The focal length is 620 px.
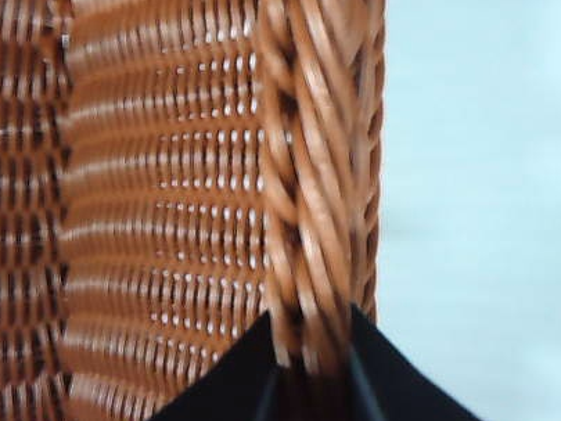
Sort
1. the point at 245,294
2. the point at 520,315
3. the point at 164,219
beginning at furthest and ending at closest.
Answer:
1. the point at 520,315
2. the point at 164,219
3. the point at 245,294

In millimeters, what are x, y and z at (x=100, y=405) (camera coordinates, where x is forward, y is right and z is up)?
(238, -67, -72)

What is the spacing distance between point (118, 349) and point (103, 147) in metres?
0.076

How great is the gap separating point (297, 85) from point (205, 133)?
0.107 metres

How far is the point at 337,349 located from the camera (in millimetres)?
107

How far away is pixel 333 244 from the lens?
104 millimetres

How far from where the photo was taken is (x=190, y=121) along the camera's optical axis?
0.701 feet

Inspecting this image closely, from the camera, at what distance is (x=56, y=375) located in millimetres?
257

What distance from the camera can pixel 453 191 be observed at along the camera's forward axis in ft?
1.064

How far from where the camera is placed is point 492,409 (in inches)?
11.46

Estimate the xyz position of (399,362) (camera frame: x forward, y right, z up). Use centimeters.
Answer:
(10.1, 1.9, -2.5)

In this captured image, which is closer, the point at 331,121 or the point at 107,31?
the point at 331,121

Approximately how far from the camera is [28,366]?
0.823ft

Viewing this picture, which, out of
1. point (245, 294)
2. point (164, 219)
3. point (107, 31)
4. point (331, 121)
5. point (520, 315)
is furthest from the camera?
point (520, 315)

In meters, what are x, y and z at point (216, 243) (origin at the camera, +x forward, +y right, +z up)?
(0.204, -0.021, -0.011)

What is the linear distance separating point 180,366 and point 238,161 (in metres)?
0.071

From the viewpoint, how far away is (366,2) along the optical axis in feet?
0.392

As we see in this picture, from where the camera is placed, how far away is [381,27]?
0.135m

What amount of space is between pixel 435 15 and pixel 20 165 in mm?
237

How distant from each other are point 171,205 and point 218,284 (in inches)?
1.39

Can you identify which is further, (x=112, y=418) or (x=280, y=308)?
(x=112, y=418)

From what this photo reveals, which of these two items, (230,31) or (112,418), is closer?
(230,31)

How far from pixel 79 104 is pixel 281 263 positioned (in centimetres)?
17.6
